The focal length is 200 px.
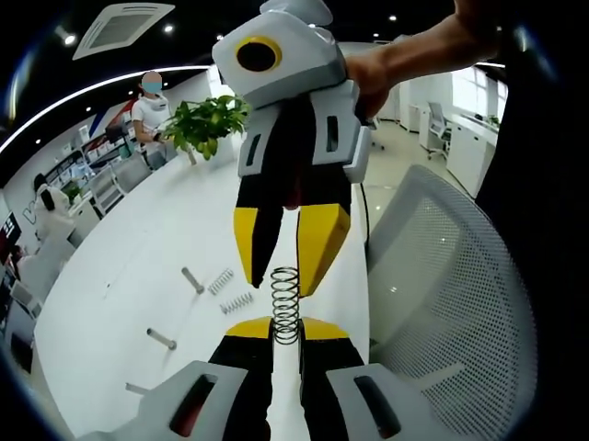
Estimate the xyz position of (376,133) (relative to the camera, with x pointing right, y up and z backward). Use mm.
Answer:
(1826, 2011, -3433)

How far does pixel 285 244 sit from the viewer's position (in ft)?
1.169

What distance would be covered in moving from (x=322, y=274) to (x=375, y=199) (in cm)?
186.2

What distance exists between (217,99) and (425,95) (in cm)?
468.5

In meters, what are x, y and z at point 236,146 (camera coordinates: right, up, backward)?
(-0.295, 0.458, -0.977)

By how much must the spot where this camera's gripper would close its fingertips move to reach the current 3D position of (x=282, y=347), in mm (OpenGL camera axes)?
(-13, -92, -100)

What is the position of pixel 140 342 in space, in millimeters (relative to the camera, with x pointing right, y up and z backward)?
(-259, -196, -220)

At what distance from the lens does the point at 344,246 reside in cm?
33.1

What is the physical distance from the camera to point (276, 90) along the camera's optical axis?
105 mm

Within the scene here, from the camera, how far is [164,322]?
254mm

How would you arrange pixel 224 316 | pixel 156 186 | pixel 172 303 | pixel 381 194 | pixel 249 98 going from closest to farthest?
pixel 249 98
pixel 224 316
pixel 172 303
pixel 156 186
pixel 381 194

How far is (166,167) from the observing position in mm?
1039

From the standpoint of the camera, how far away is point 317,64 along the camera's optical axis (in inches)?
3.13

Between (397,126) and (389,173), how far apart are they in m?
3.112

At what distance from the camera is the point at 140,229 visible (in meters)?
0.500

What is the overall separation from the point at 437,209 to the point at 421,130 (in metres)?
3.574

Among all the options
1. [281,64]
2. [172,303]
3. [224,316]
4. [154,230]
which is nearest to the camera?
[281,64]

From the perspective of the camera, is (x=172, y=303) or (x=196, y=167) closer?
(x=172, y=303)

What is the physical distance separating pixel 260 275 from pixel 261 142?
0.276 ft

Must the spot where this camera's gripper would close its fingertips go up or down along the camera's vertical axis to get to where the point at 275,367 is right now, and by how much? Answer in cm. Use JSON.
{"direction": "down", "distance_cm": 11.1}

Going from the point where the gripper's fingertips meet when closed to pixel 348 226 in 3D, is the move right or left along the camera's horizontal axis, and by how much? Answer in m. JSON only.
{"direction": "right", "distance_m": 0.025}

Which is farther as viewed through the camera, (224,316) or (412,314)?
(224,316)

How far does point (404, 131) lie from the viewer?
3.530 meters

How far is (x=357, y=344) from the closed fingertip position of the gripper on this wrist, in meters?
0.147

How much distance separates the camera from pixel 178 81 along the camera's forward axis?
12.754ft

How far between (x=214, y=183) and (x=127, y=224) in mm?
388

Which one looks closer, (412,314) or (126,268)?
(412,314)
